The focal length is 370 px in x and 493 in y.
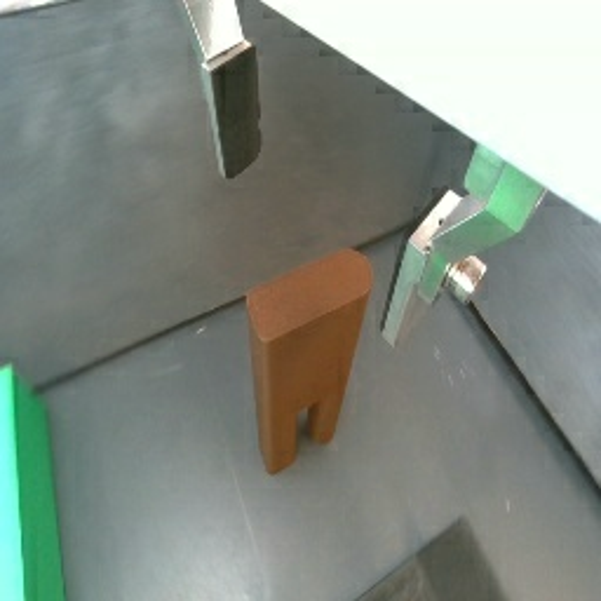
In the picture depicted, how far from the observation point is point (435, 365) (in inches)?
12.96

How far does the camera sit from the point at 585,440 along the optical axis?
284mm

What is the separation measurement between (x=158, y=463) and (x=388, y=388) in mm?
194

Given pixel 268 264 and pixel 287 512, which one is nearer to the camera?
pixel 287 512

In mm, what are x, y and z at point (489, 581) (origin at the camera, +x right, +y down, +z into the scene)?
(120, 129, 222)

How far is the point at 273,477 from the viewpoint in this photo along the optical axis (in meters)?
0.282

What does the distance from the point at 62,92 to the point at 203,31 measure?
216 mm

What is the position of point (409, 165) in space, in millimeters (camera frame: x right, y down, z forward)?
(122, -107, 385)

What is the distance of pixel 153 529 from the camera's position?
0.263m

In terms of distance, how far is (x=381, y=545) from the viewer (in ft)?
0.860

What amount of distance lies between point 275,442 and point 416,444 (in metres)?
0.126

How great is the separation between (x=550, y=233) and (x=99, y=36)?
1.288 ft

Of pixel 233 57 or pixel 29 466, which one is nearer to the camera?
pixel 233 57

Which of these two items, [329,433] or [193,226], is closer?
[329,433]

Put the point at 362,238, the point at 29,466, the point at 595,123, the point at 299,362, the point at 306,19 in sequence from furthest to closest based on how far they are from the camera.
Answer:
the point at 362,238, the point at 29,466, the point at 299,362, the point at 306,19, the point at 595,123

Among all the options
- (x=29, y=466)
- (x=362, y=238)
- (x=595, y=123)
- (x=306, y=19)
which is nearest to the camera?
(x=595, y=123)

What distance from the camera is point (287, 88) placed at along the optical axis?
13.09 inches

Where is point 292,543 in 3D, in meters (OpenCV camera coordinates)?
(-0.001, 0.131, 0.261)

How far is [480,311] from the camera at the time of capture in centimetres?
34.5

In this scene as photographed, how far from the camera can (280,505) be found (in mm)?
273

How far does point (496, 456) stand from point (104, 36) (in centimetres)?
39.9

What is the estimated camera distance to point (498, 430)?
0.994 ft

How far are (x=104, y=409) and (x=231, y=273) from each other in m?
0.137
